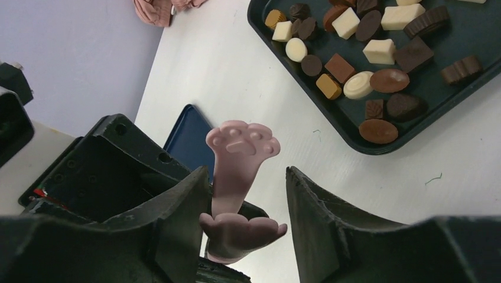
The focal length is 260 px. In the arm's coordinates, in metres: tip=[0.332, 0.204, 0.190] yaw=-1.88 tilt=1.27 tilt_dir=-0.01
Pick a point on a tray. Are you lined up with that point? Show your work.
Tray: pixel (472, 36)
Spot straight below the gripper: (246, 171)
Offset right in the picture ≈ 0.114 m
Offset up in the picture ≈ 0.128 m
Picture right, in the arm's axes = (cos(yaw), sin(yaw)) = (cos(-1.88), sin(-1.88)) = (-0.304, -0.953)
Picture up, in the arm's axes = (-sin(yaw), cos(yaw)) = (0.953, -0.304)
Move = offset right · picture right + offset up · picture up = 0.114 · (-0.304, -0.953) + 0.128 · (0.953, -0.304) = (0.087, -0.148) m
Goal = tip + move = (0.332, 0.204) + (0.087, -0.148) = (0.419, 0.056) m
Distance to move = √(0.087² + (-0.148)²) = 0.172 m
Lined up (within 0.02 m)? 0.172 ≥ 0.02, so no
